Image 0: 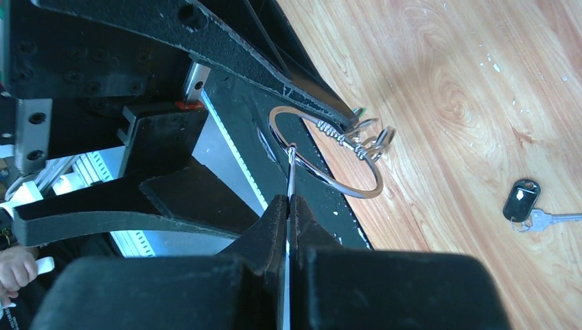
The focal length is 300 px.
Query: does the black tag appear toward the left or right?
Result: right
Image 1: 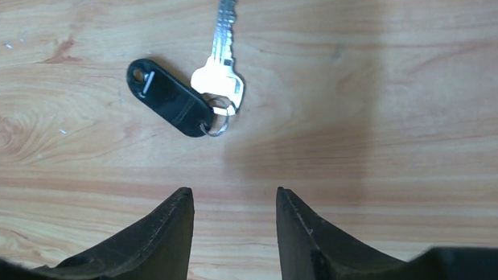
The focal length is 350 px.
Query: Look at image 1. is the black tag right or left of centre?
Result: left
